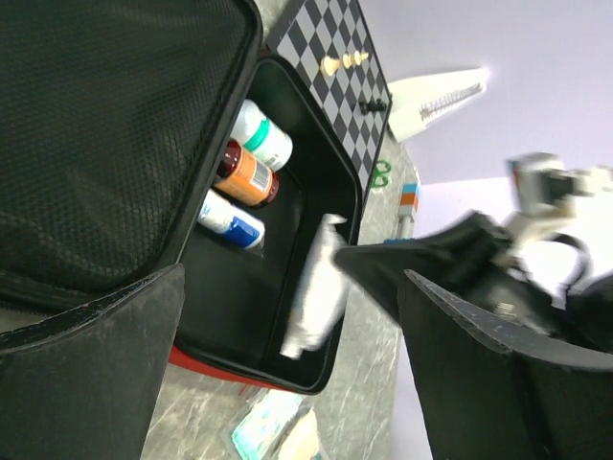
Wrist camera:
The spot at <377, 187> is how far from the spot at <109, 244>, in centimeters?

57.3 centimeters

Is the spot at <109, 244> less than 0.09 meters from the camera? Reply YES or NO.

NO

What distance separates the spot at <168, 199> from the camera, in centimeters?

20.9 centimeters

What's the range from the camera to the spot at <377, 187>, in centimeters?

70.0 centimeters

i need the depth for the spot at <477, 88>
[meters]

0.747 meters

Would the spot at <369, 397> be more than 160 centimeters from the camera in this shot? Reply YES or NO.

NO

